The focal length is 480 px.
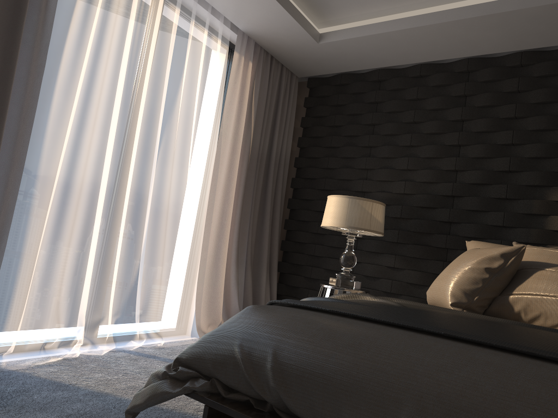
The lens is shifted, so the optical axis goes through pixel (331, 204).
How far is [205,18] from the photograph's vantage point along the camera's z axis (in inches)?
139

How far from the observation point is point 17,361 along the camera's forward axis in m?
2.50

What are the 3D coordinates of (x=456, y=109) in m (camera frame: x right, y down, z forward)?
(0.97, -0.74, 3.72)

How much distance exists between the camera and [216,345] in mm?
1707

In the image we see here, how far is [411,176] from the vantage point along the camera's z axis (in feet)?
12.7

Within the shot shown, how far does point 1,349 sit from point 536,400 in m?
2.55

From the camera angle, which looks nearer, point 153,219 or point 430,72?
point 153,219

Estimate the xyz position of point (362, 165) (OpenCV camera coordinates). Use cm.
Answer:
(26, -34, 412)

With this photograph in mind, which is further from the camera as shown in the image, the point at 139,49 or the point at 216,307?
the point at 216,307

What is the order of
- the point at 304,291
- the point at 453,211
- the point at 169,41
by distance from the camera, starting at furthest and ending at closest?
the point at 304,291, the point at 453,211, the point at 169,41

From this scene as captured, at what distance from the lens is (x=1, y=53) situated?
2244 mm

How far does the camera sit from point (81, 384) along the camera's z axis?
7.70ft

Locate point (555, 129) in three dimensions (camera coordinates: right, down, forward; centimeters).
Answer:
(153, -52, 329)

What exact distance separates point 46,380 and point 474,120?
317cm

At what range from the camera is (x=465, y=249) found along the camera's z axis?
11.5ft

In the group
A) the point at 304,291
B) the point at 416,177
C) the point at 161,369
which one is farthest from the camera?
the point at 304,291

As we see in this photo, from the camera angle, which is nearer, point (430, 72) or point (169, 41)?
point (169, 41)

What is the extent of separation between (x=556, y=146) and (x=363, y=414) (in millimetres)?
2608

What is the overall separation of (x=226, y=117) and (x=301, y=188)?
1.02 meters

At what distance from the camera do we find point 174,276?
348 cm

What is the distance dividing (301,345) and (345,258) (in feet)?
6.17

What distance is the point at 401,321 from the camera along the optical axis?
1627 mm

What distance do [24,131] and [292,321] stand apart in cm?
174
